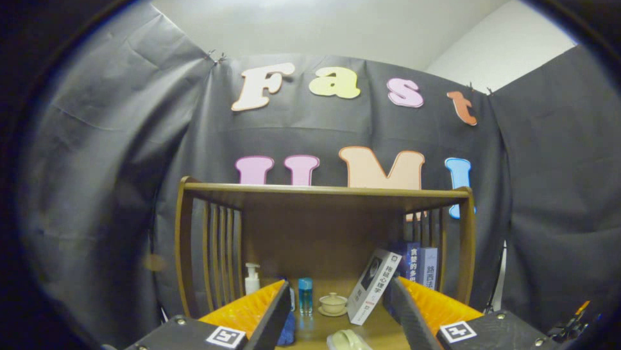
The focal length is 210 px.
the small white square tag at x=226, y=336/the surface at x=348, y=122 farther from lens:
The surface at x=348, y=122
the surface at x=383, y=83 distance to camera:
98.7 centimetres
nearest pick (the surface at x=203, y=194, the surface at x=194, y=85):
The surface at x=203, y=194
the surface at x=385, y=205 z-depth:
48.4 centimetres
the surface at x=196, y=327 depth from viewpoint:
5.9 centimetres
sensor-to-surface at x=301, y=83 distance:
96.5 centimetres
